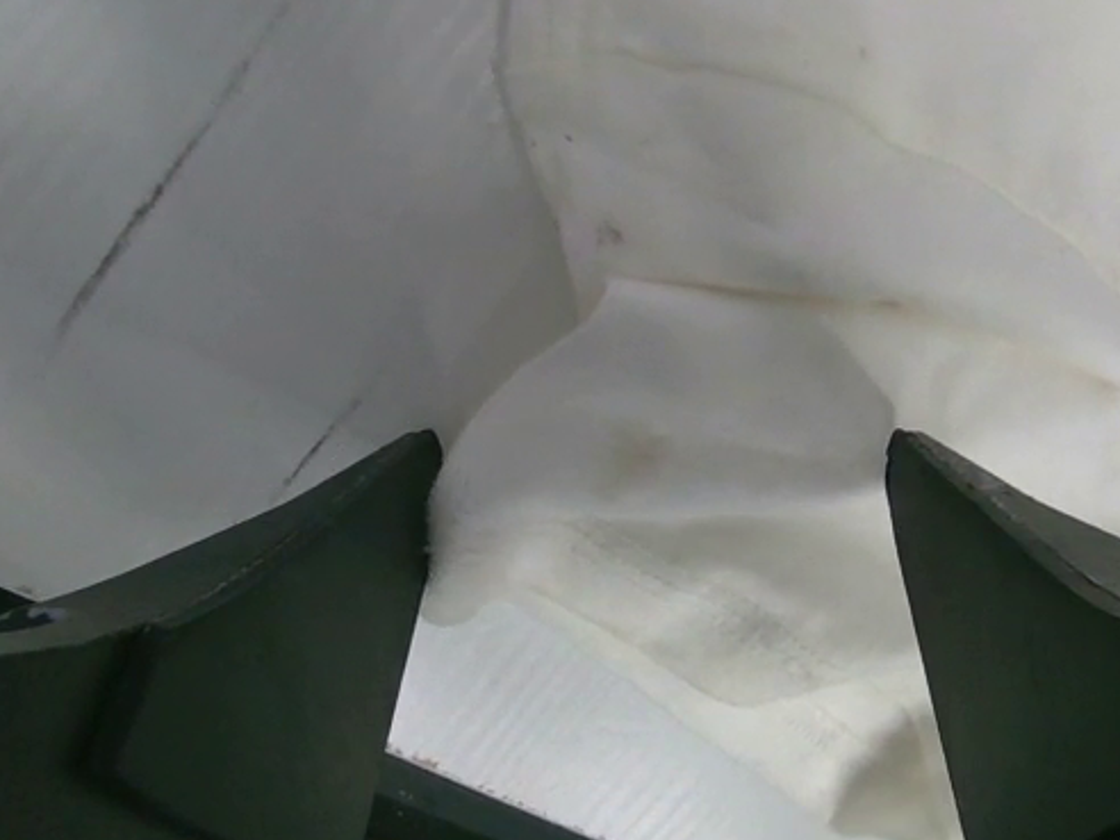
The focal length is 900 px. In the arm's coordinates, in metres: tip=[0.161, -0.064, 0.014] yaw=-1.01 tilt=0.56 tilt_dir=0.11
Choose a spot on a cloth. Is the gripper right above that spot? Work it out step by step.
Cloth: pixel (950, 114)
Going straight down, the gripper lands at: (660, 449)
Error right in the picture: about 0.052 m
Error up in the picture: about 0.052 m
Picture right, in the arm's axes = (cos(yaw), sin(yaw)) = (cos(-1.01), sin(-1.01)) = (0.532, -0.847)
Picture up, in the arm's axes = (-sin(yaw), cos(yaw)) = (0.847, 0.532)
Move = error right * picture right + error up * picture up = 0.052 * (0.532, -0.847) + 0.052 * (0.847, 0.532) = (0.072, -0.016) m
New position = tip + move = (0.161, -0.064) + (0.072, -0.016) = (0.233, -0.080) m
Length of the move = sqrt(0.072^2 + (-0.016)^2) = 0.074 m
Lined up (within 0.02 m)? 0.074 >= 0.02, so no
